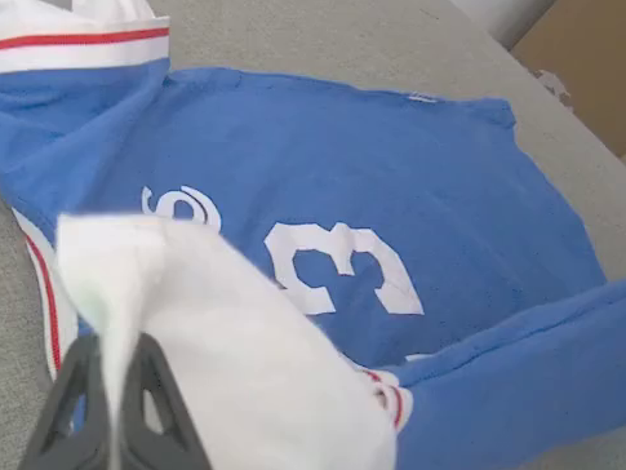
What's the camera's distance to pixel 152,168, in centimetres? 30.3 centimetres
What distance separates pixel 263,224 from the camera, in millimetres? 318 millimetres
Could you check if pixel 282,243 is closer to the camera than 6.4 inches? no
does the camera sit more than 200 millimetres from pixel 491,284 yes
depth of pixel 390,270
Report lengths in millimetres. 351 millimetres
